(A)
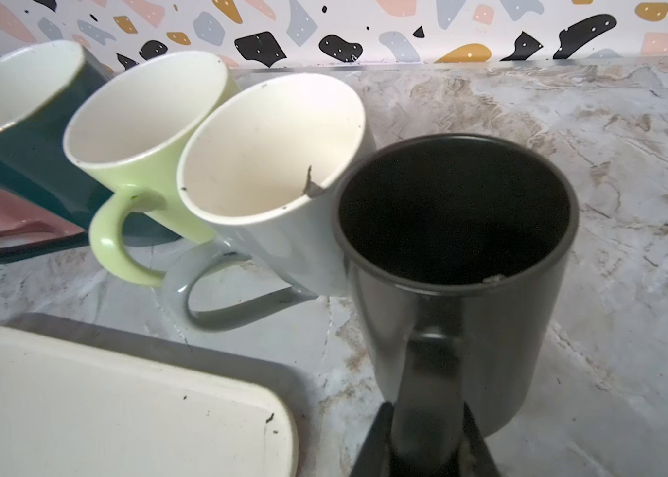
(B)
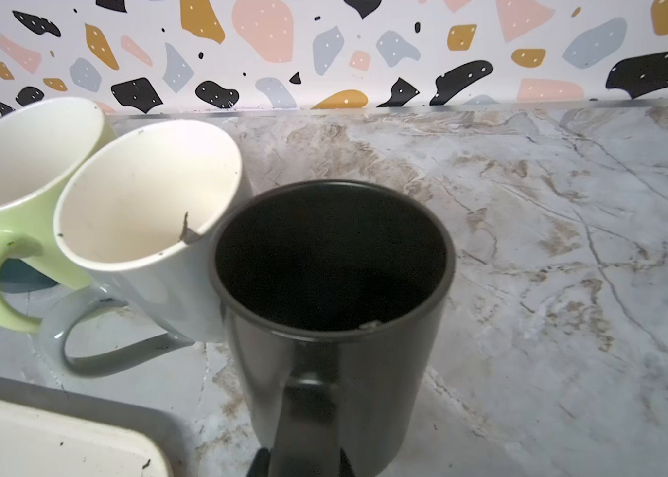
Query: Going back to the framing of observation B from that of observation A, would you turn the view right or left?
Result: Right
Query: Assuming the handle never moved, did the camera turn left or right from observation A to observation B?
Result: Right
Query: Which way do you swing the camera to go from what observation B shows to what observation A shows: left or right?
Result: Left
